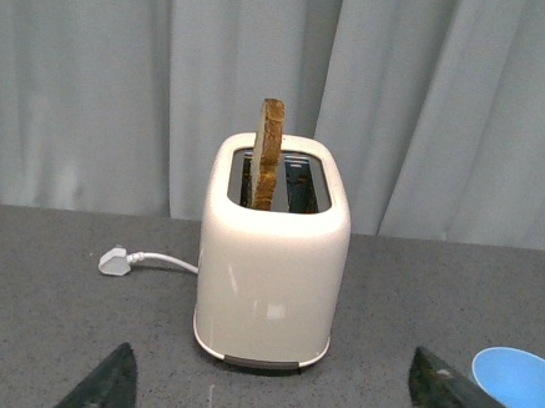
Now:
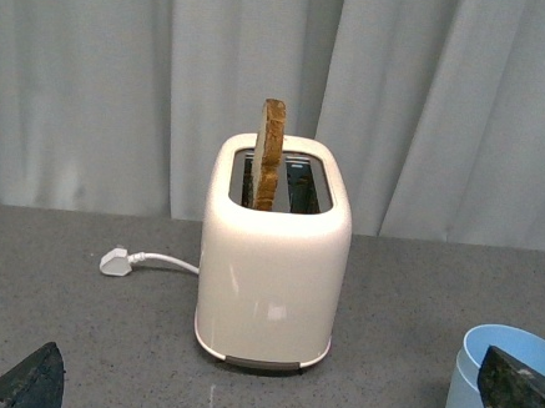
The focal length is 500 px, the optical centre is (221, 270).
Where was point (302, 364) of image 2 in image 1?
[301, 364]
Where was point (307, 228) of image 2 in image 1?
[306, 228]
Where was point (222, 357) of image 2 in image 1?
[221, 357]
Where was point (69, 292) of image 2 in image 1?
[68, 292]
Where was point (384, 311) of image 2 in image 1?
[383, 310]
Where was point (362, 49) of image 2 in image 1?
[361, 48]
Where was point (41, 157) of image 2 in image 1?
[40, 157]
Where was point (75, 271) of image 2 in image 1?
[74, 270]
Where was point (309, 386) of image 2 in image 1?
[308, 385]
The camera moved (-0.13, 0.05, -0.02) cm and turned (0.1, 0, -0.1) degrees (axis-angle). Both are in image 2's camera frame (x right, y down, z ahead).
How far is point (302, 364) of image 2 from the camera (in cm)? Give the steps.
Match in image 1: (301, 364)
Lens distortion: small
Corrected for the turn = (301, 364) rotated by (-0.1, 0, 0.1) degrees = (301, 365)
Parallax in x = 301 - 302 = -1 px, too small to triangulate
Depth by eye ≈ 47.0 cm
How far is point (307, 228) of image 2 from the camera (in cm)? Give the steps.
Match in image 1: (306, 228)
Lens distortion: small
Corrected for the turn = (306, 228) rotated by (-0.1, 0, 0.1) degrees = (306, 229)
Parallax in x = 306 - 307 = -1 px, too small to triangulate
Depth by eye ≈ 39.3 cm
